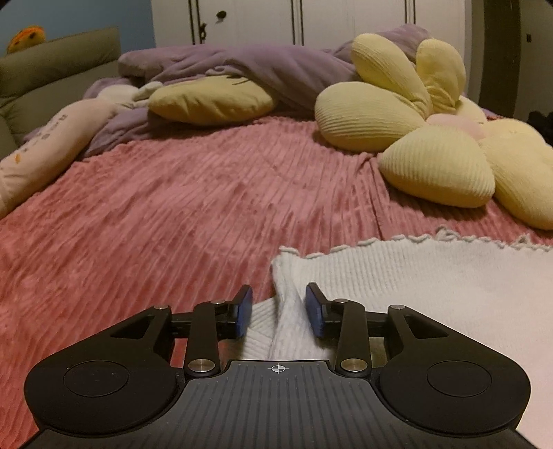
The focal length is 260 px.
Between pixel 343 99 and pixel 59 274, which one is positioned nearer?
pixel 59 274

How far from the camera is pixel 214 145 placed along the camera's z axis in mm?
416

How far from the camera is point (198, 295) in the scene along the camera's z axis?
7.44 inches

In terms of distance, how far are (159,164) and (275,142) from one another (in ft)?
0.64

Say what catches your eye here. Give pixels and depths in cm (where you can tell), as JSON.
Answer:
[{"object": "white knit sweater", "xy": [415, 276], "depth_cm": 15.5}, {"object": "pink ribbed bedspread", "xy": [172, 213], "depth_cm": 26.8}, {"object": "yellow pillow", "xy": [207, 100], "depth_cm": 45.0}, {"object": "purple blanket", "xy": [259, 68], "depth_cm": 48.0}, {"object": "pale bolster", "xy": [45, 151]}]

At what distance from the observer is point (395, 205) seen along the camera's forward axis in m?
0.26

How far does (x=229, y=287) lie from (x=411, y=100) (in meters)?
0.42

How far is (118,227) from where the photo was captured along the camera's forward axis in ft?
0.86

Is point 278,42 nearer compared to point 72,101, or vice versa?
point 72,101

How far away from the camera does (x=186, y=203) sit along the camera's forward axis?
0.28 m

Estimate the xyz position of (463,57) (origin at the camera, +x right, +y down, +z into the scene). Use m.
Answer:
(1.345, -1.238, 1.183)

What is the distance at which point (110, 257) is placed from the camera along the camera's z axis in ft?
0.73

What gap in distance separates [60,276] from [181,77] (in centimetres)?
65.0

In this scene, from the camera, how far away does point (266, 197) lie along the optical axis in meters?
0.28

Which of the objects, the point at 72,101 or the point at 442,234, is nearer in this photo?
the point at 442,234

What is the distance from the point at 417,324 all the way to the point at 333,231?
0.487 feet

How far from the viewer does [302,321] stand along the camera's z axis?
12.9 centimetres

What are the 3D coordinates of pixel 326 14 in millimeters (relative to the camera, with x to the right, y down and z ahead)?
(338, -1479, 1304)
